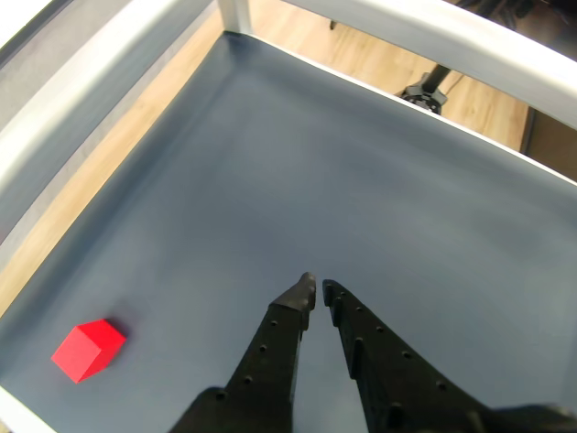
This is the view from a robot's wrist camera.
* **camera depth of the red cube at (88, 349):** 16.8 centimeters.
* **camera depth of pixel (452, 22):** 17.9 centimeters.
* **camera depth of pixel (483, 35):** 17.7 centimeters.
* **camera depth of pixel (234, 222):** 22.7 centimeters.
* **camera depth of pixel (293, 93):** 26.5 centimeters.
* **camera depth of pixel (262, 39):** 28.1 centimeters.
